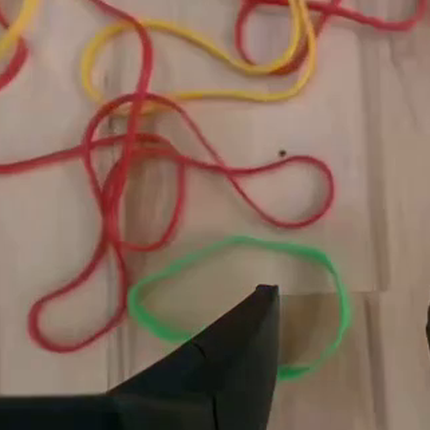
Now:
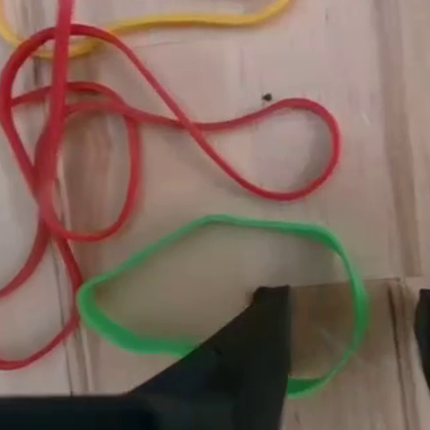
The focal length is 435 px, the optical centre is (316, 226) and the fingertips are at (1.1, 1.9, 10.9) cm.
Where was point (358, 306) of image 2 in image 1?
[342, 312]
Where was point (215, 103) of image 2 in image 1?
[243, 155]
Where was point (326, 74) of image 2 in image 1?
[326, 140]
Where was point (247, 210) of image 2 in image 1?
[262, 235]
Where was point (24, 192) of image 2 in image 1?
[92, 212]
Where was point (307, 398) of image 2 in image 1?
[297, 382]
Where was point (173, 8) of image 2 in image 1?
[218, 86]
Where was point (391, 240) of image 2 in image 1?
[369, 263]
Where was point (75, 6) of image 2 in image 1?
[150, 80]
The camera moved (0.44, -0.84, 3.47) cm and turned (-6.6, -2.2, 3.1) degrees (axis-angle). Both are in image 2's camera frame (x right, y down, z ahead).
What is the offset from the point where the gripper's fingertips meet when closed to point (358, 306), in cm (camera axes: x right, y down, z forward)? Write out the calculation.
Match in image 1: (342, 312)
Lens distortion: small
Without the rotation = (342, 312) rotated by (6.6, 2.2, -3.1) degrees = (361, 259)
Parallax in y = 259 - 306 = -47 px
Pixels from centre = 259 - 226 = 33 px
Depth = (focal length * move down - pixels from centre * move ahead) / parallax = (435 * (-0.84) - 33 * 3.47) / (-47) = (-365.4 - 114.51) / (-47) = -479.91 / (-47) = 10.2 cm
Right of the camera = (x - centre x) * depth / focal length = (358 - 316) * 10.2 / 435 = 1.0 cm
Down from the camera = (y - centre y) * depth / focal length = (306 - 226) * 10.2 / 435 = 1.9 cm
From the fingertips = (right, down, depth) - fingertips = (1.0, 1.9, 10.2) - (1.1, 1.9, 10.9) = (-0.1, 0.0, -0.7) cm
Is that point where the fingertips would close? yes
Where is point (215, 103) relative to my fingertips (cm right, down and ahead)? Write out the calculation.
Match in image 1: (243, 155)
Lens distortion: small
Without the rotation = (243, 155) rotated by (6.6, 2.2, -3.1) degrees = (253, 107)
Parallax in x = 253 - 215 = 38 px
Pixels from centre = 253 - 316 = -63 px
Depth = (focal length * move right - pixels from centre * move ahead) / parallax = (435 * 0.44 - (-63) * 3.47) / 38 = (191.4 - (-218.61)) / 38 = 410.01 / 38 = 10.8 cm
Right of the camera = (x - centre x) * depth / focal length = (215 - 316) * 10.8 / 435 = -2.5 cm
Down from the camera = (y - centre y) * depth / focal length = (103 - 226) * 10.8 / 435 = -3.1 cm
From the fingertips = (right, down, depth) - fingertips = (-2.5, -3.1, 10.8) - (1.1, 1.9, 10.9) = (-3.6, -5.0, -0.1) cm
Is that point where the fingertips would close? no
